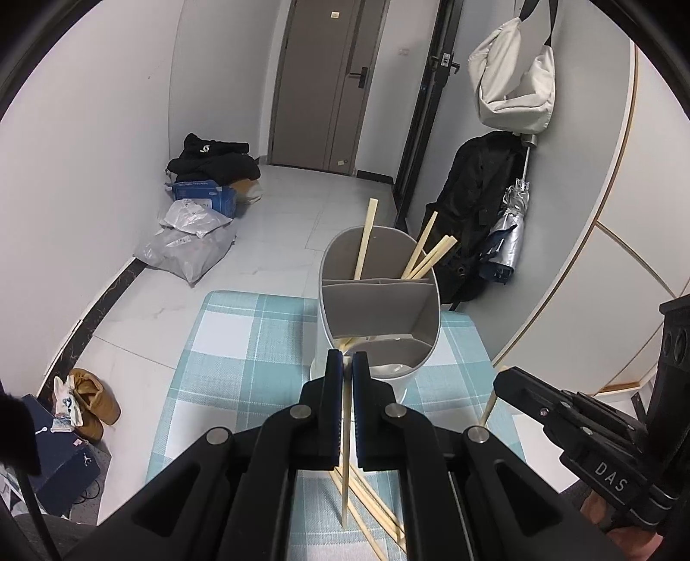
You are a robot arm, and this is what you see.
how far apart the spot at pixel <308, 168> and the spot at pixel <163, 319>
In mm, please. 2068 mm.
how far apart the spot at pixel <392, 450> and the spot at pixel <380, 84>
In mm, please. 2545 mm.
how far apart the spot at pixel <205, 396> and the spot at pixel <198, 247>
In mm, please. 890 mm.
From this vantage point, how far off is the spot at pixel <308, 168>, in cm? 237.2 cm.
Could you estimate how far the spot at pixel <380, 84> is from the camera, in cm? 176.2 cm.
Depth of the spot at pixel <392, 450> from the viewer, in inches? 2.6 in.
